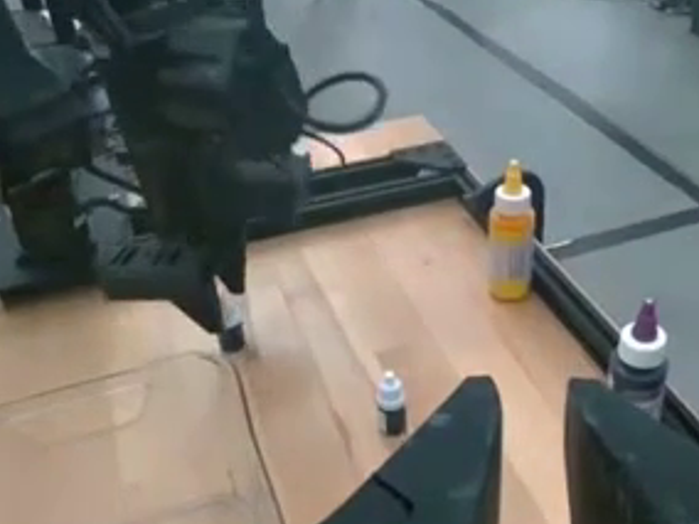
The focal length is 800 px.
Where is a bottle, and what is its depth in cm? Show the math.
Pixel: (508, 230)
Endpoints: (510, 161), (510, 301)
Size in pixels = 301 − 161 = 140 px
True size ≈ 11.4 cm
Depth = focal length × true size ÷ size in pixels = 800 × 11.4 ÷ 140 = 65.1 cm
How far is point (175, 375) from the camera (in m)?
0.587
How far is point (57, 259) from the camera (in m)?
0.667
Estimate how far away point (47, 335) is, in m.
0.623
